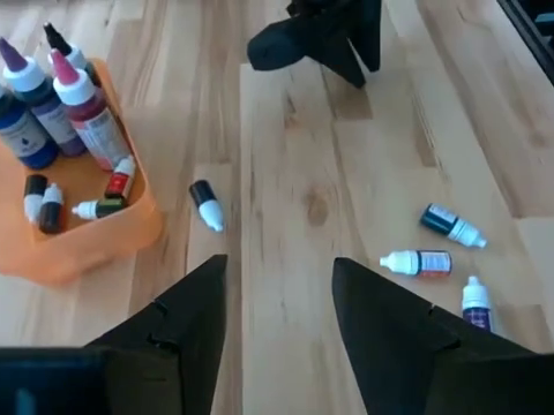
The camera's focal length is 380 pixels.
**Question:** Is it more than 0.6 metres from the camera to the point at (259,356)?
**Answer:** nope

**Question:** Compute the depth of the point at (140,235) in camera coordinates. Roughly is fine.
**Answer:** It's 0.29 metres away.

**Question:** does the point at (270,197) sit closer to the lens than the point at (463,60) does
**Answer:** yep

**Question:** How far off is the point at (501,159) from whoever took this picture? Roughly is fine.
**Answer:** I'd say 0.35 metres.

